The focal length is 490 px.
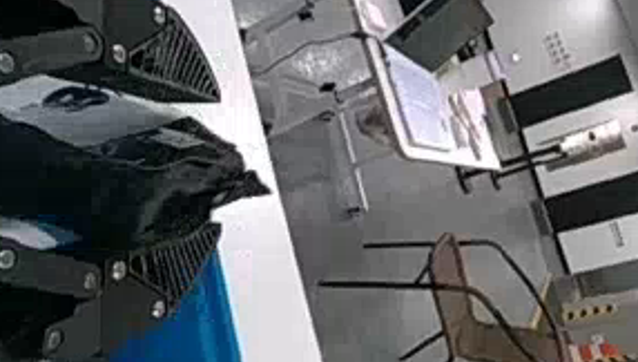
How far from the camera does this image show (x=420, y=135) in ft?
3.60

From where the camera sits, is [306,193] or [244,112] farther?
[306,193]

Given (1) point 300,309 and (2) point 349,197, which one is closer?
(1) point 300,309

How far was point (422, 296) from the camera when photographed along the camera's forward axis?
108.43 inches

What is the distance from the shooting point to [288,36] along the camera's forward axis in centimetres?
233.1

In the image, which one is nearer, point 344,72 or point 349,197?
point 349,197

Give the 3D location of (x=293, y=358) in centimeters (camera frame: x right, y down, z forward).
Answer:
(-2.0, 14.8, 41.7)

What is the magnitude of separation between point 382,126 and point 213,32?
108.0 centimetres

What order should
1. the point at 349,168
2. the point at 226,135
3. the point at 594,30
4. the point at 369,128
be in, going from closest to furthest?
1. the point at 226,135
2. the point at 369,128
3. the point at 349,168
4. the point at 594,30

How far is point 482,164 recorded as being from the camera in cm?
166.6

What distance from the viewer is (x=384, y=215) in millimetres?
2640

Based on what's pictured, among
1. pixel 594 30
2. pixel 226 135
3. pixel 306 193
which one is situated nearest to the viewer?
pixel 226 135

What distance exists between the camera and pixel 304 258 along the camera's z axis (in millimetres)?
1867

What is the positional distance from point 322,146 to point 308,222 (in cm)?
43.9

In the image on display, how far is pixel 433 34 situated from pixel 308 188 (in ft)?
3.38

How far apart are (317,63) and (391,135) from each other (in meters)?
1.63

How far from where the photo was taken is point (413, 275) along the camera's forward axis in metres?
2.72

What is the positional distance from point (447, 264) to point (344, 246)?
0.55 metres

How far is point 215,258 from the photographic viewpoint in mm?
264

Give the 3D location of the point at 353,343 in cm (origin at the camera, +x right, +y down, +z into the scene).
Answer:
(14.4, 65.2, 198.2)

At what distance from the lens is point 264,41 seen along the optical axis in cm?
129.4

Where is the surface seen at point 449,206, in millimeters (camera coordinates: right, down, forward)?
(1055, 207, 3833)

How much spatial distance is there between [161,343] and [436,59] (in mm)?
1167
